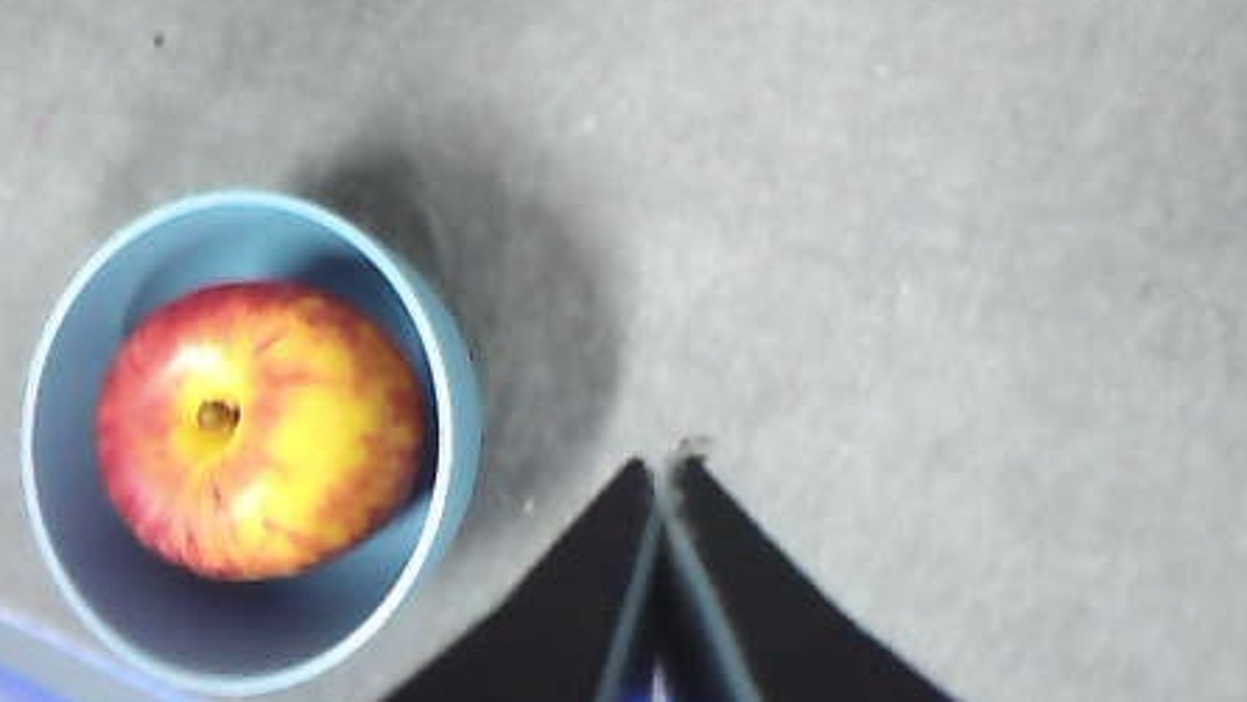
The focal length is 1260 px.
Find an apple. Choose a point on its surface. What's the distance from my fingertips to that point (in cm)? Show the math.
Where the fingertips would meet: pixel (666, 487), depth: about 13.4 cm
Apple: pixel (258, 429), depth: about 29.8 cm
Ahead = object depth - fingertip depth = 29.8 - 13.4 = 16.4 cm
Right of the fingertips: about -9.7 cm
Down from the fingertips: about 1.8 cm
Total distance = sqrt(ahead^2 + right^2 + down^2) = sqrt(16.4^2 + (-9.7)^2 + 1.8^2) = 19.1 cm
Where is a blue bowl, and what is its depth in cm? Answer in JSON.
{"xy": [202, 633], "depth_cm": 32.5}
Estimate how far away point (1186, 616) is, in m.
0.294
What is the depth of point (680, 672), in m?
0.111
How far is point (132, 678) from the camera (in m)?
0.387
